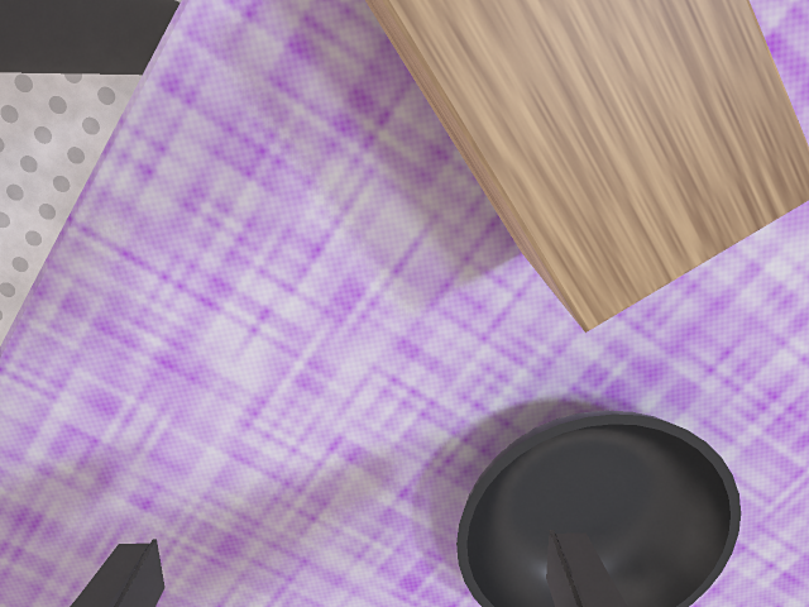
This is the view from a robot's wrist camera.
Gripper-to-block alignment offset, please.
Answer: For a straight-on approach to the block, shift the end effector 4.4cm to the right and 8.2cm up.
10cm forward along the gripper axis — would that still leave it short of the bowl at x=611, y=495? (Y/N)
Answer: N
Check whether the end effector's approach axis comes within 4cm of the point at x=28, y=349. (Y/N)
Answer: N
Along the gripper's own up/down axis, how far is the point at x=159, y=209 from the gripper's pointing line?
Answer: The up/down offset of the point at x=159, y=209 from the tool axis, in the gripper's frame, is 6.1cm up.
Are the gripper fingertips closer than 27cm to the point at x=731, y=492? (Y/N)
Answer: Y
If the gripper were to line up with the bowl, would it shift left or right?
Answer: Compared with the jaws, the bowl is off to the right.
